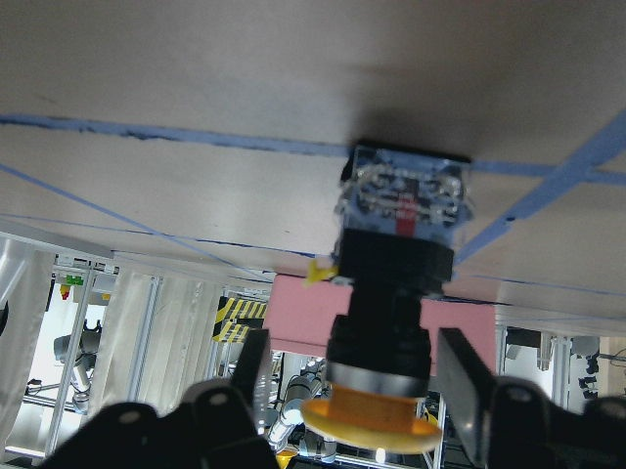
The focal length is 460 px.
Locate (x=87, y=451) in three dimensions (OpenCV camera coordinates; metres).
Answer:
(-0.045, 0.042, 0.088)

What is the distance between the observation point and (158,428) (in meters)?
0.103

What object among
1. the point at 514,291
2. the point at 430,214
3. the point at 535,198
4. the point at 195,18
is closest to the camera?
the point at 195,18

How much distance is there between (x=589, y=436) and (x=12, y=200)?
0.366 m

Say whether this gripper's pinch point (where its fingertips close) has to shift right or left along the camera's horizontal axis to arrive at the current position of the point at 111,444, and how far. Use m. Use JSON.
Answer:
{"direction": "left", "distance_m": 0.053}

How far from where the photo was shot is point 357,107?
0.106 metres

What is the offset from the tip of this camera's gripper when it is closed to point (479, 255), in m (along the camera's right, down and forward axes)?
(0.082, -0.025, 0.111)

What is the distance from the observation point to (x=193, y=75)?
103 millimetres

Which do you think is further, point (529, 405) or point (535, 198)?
point (535, 198)

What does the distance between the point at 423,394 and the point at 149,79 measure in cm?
10.4

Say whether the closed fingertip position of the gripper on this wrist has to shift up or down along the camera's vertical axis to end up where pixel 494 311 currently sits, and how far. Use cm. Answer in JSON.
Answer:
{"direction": "down", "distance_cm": 6.3}

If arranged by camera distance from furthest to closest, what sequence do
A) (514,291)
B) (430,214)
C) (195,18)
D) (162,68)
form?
(514,291) > (430,214) > (162,68) > (195,18)

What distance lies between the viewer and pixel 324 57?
8.8 cm

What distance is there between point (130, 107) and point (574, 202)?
5.53 inches

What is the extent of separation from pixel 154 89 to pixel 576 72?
3.63 inches

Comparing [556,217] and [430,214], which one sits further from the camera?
[556,217]

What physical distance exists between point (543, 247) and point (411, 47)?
176 mm

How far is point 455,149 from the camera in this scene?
121mm

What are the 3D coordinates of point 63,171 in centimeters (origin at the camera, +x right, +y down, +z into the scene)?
(-12.1, -2.9, 21.4)

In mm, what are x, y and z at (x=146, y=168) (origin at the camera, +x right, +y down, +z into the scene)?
(-71, -26, 186)

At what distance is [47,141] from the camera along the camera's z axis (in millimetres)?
168

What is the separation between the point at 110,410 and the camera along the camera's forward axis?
0.100 m

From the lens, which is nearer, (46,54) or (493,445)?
(493,445)

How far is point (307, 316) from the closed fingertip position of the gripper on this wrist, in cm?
45.5

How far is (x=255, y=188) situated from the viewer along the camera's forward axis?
19.2cm

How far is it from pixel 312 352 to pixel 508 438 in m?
0.526

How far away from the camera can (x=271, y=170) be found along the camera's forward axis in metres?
0.164
